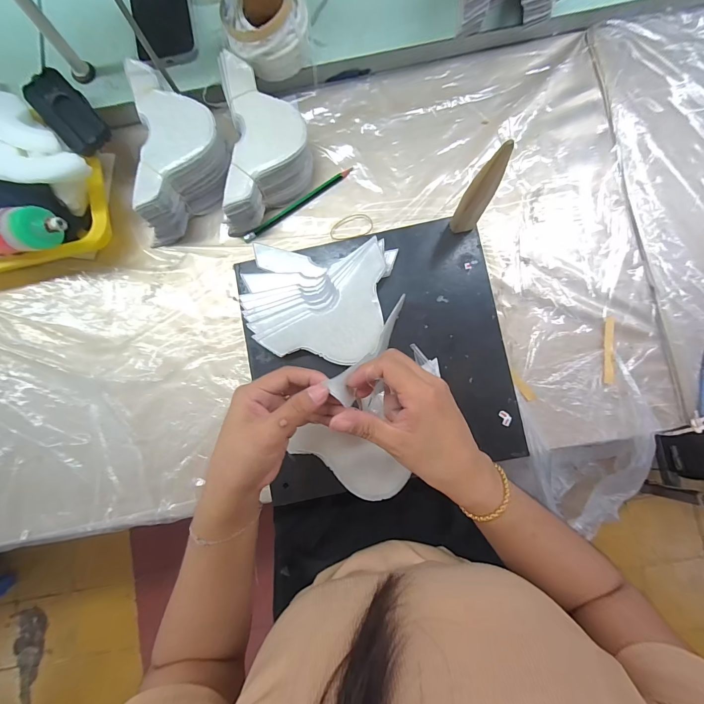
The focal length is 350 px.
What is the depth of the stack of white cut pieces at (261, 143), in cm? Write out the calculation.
Opposite edges: (231, 52), (236, 237)
Physical size ≈ 23.0 cm
Apparent size = sqrt((236 - 231)^2 + (237 - 52)^2) = 185 px
Distance from the camera = focal length * physical size / apparent size = 350 * 23.0 / 185 = 43.5 cm
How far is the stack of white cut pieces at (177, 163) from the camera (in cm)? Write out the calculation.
Opposite edges: (142, 62), (154, 246)
Physical size ≈ 22.8 cm
Apparent size = sqrt((154 - 142)^2 + (246 - 62)^2) = 184 px
Distance from the camera = focal length * physical size / apparent size = 350 * 22.8 / 184 = 43.4 cm
